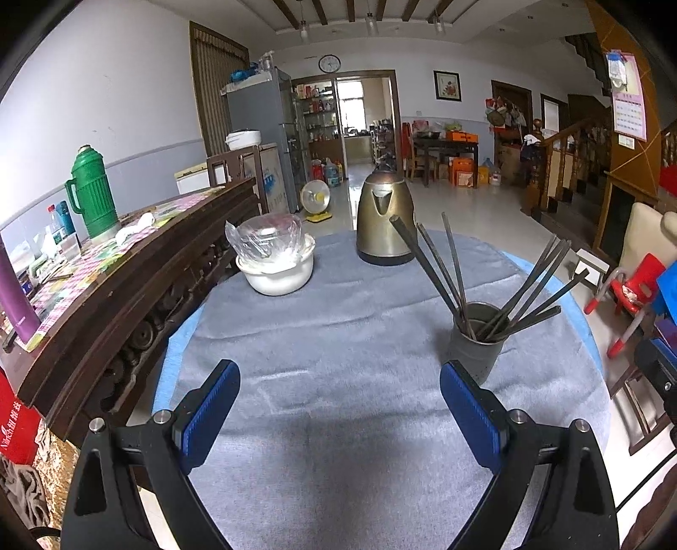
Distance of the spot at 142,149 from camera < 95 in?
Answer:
Yes
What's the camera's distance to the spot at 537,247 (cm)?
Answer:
184 cm
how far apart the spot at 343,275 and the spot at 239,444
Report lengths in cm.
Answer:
43 cm
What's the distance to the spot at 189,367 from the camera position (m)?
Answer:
0.41 m
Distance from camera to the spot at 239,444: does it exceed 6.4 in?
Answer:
Yes
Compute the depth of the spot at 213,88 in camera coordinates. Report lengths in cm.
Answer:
194 cm
